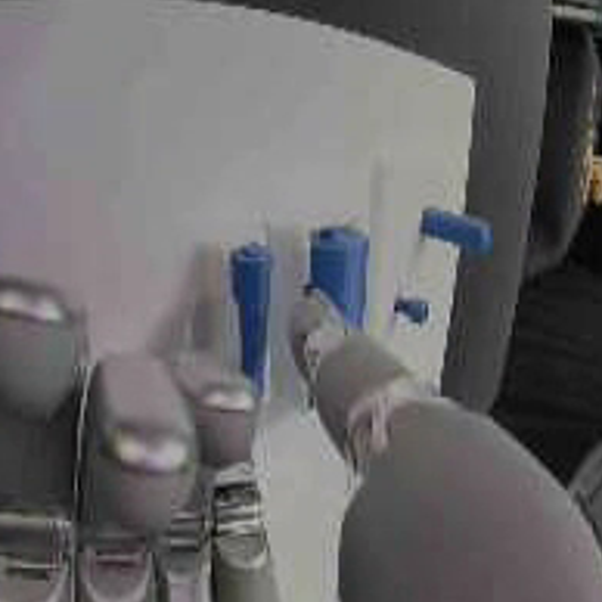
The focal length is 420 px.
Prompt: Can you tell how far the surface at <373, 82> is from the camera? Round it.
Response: That's 20 centimetres.

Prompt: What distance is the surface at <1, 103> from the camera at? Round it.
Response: 8 centimetres.

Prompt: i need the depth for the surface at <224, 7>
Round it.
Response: Roughly 13 centimetres from the viewpoint.

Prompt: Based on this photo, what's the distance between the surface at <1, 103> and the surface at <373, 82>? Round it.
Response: approx 16 centimetres

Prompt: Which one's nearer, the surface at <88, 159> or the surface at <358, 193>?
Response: The surface at <88, 159> is closest.

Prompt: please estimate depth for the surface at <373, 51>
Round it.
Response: 20 centimetres or so.

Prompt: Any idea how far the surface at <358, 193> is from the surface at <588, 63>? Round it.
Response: About 137 centimetres.

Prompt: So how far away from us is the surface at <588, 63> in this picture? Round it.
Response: Roughly 110 centimetres.

